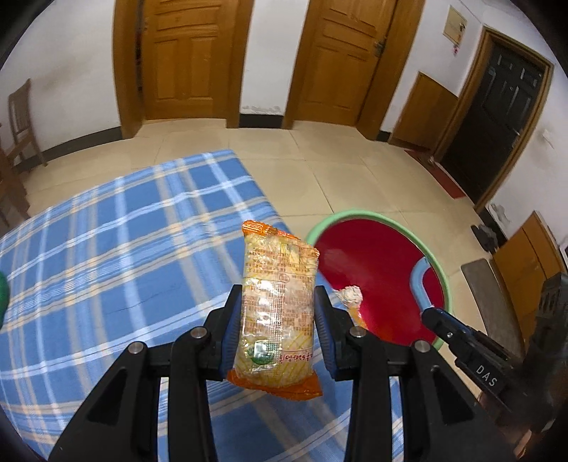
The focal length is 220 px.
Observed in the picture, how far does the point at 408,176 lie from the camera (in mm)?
1630

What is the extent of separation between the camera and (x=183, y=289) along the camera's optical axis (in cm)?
18.8

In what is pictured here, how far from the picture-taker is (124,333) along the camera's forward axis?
0.484 ft

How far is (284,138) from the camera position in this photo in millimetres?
1571

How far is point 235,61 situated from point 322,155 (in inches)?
37.50

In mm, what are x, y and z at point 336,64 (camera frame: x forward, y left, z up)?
(1467, -487, 1517)

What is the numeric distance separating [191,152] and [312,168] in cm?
81.2

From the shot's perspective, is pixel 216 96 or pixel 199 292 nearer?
pixel 199 292

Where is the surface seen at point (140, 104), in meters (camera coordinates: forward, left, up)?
(1.352, 1.230, 1.139)

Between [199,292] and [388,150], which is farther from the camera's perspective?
[388,150]

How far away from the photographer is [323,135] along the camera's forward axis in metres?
1.749

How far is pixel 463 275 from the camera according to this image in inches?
39.71

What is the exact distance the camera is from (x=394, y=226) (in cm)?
33.3

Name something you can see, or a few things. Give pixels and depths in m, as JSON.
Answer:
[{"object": "wooden doors", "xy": [185, 60], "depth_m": 1.197}, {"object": "snack packet", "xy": [277, 316], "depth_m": 0.103}, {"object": "tabletop", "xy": [107, 256], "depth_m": 0.189}]

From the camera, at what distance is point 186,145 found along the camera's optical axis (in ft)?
4.373

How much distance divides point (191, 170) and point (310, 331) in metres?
0.285

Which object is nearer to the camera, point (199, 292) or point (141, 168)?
point (199, 292)

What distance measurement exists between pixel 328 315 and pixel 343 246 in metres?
0.300
